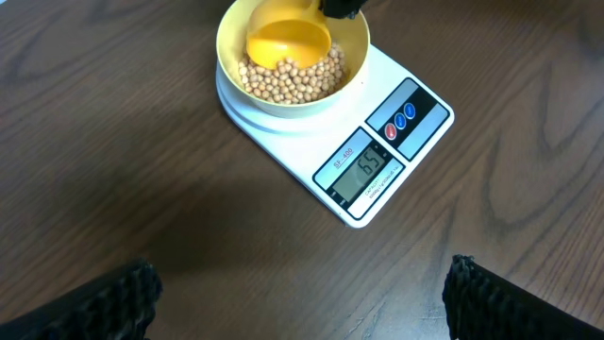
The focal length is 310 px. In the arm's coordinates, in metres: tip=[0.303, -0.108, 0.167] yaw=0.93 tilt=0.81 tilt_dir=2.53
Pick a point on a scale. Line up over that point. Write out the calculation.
Scale: at (307, 142)
Going straight down, the gripper lands at: (306, 282)
Offset right in the image ≈ 0.000 m
Offset up in the image ≈ 0.117 m
Image right, in the arm's axes = (cos(yaw), sin(yaw)) = (cos(0.93), sin(0.93)) = (0.598, 0.802)
Image up, in the arm's axes = (-sin(yaw), cos(yaw)) = (-0.802, 0.598)
Move = offset right * image right + offset up * image up = 0.000 * (0.598, 0.802) + 0.117 * (-0.802, 0.598) = (-0.094, 0.070) m
Target = tip + move = (0.303, -0.108) + (-0.094, 0.070) = (0.209, -0.038) m
Length of the move = sqrt((-0.094)^2 + 0.070^2) = 0.117 m
Lined up to begin with (within 0.02 m)? 0.117 >= 0.02, so no
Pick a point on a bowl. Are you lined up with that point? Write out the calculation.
Bowl: at (229, 38)
Going straight down, the gripper lands at: (306, 282)
Offset right in the image ≈ -0.064 m
Offset up in the image ≈ 0.186 m
Image right, in the arm's axes = (cos(yaw), sin(yaw)) = (cos(0.93), sin(0.93)) = (0.598, 0.802)
Image up, in the arm's axes = (-sin(yaw), cos(yaw)) = (-0.802, 0.598)
Move = offset right * image right + offset up * image up = -0.064 * (0.598, 0.802) + 0.186 * (-0.802, 0.598) = (-0.187, 0.060) m
Target = tip + move = (0.303, -0.108) + (-0.187, 0.060) = (0.116, -0.048) m
Length of the move = sqrt((-0.187)^2 + 0.060^2) = 0.196 m
Lined up (within 0.02 m)? 0.196 >= 0.02, so no
